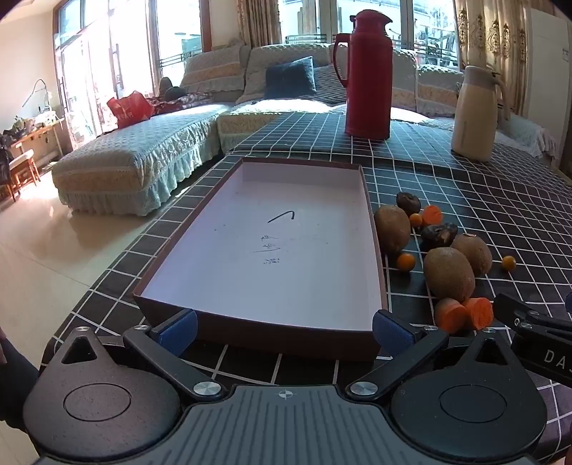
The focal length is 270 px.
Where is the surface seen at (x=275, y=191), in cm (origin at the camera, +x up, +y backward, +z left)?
(9.4, -43.4, 1.7)

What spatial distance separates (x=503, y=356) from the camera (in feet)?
0.20

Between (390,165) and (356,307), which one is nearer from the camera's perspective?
(356,307)

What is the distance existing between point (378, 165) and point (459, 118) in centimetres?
33.2

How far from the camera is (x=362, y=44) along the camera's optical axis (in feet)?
1.75

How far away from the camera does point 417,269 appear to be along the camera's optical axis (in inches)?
11.33

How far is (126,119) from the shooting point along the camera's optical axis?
144.8 cm

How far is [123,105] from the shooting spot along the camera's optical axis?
139.1 centimetres

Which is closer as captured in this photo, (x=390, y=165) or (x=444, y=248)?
(x=444, y=248)

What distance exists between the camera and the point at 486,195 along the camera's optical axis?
1.467 feet

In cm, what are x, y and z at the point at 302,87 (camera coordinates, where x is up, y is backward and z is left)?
(119.6, -173.9, -12.5)

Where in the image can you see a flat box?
(286, 338)

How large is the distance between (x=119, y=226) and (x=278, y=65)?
1694mm

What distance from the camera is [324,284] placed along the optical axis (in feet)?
0.88

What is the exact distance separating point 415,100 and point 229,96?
5.198ft

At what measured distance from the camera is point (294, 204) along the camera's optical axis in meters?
0.40

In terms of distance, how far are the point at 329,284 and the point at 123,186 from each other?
131.2 cm

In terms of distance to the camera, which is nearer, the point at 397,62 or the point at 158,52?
the point at 397,62
